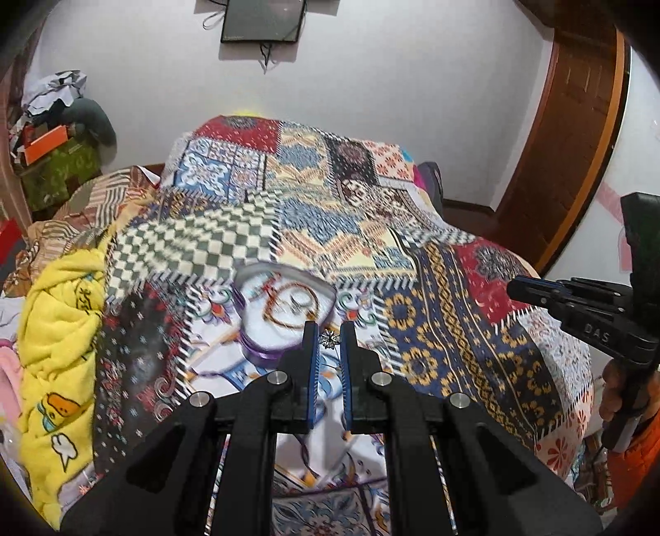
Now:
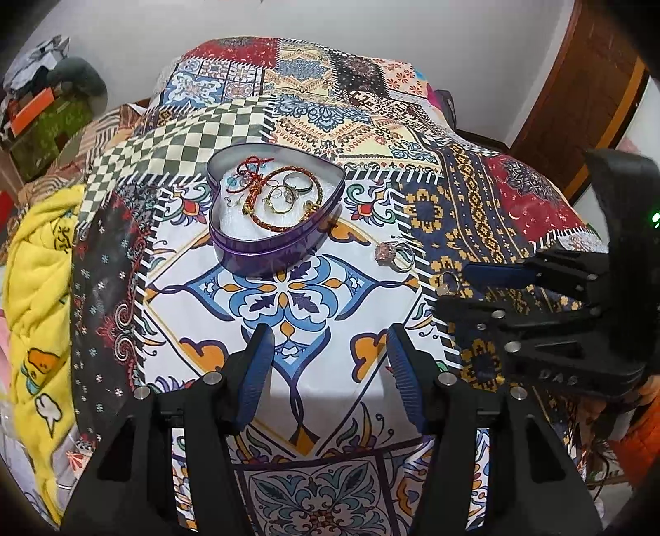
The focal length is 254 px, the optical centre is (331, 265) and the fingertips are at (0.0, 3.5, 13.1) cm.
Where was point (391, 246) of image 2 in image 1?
[370, 344]
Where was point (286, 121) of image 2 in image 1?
[289, 234]
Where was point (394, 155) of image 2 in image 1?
[376, 266]
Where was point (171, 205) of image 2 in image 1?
[201, 305]
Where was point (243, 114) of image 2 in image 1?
[255, 225]
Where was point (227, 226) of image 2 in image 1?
[250, 331]
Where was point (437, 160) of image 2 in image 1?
[412, 265]
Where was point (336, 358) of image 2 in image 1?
[331, 424]
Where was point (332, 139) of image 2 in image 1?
[327, 253]
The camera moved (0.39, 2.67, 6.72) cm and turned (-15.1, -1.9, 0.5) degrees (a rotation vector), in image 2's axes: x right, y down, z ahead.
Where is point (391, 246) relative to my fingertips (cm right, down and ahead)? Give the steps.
Same point in image 1: (370, 344)
Lens distortion: too large to triangulate
Depth ≈ 18.6 cm
Right of the camera = (x − centre x) × depth / focal length = (391 − 331) × 18.6 / 254 = 4.4 cm
Down from the camera = (y − centre y) × depth / focal length = (246 − 265) × 18.6 / 254 = -1.4 cm
Offset = (right, down, depth) − fingertips = (4.4, -1.4, 18.6) − (0.0, 3.5, 13.1) = (4.4, -4.9, 5.5) cm
Would closing now pinch that exact spot? no
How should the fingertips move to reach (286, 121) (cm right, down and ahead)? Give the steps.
Same point in image 1: (289, 234)
Lens distortion: too large to triangulate
Depth ≈ 22.2 cm
Right of the camera ≈ -4.5 cm
Down from the camera ≈ -14.4 cm
Offset = (right, down, depth) − fingertips = (-4.5, -14.4, 22.2) − (0.0, 3.5, 13.1) = (-4.5, -17.9, 9.1) cm
Would closing now pinch that exact spot? no
